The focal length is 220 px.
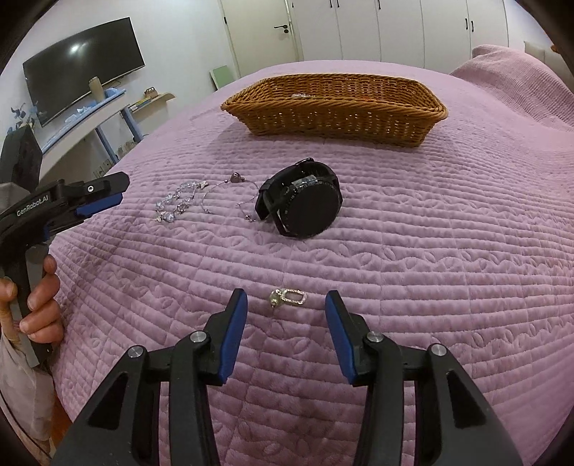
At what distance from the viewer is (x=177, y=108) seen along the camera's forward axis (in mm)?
1648

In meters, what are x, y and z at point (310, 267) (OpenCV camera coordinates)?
(0.016, 0.019, 0.146)

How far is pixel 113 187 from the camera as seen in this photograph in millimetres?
144

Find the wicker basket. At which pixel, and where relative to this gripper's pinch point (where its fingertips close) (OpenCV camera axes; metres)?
[337,115], offset (0.057, -0.179, 0.091)

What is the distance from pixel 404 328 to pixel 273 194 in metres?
0.137

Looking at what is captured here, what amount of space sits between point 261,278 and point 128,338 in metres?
0.117

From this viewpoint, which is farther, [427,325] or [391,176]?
[391,176]

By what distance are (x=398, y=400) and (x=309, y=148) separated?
25.6 cm

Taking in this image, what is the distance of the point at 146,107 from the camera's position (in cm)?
129.6

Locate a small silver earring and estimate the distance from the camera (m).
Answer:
(288, 298), 0.133 m

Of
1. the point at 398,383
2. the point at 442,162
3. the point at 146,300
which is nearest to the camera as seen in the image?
the point at 398,383

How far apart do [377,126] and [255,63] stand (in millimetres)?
2868

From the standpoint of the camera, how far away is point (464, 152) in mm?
214

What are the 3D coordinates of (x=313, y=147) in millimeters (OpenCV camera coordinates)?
(32, -110, 248)

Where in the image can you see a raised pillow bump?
[502,82]

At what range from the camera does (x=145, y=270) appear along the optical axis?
0.540 feet

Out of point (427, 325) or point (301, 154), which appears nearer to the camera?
point (427, 325)

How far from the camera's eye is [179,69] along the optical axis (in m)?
1.470

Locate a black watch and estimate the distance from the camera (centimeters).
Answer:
(305, 206), 15.0 centimeters

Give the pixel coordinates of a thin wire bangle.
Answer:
(229, 194)

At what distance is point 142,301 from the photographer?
144 mm

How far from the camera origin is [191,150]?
310 millimetres
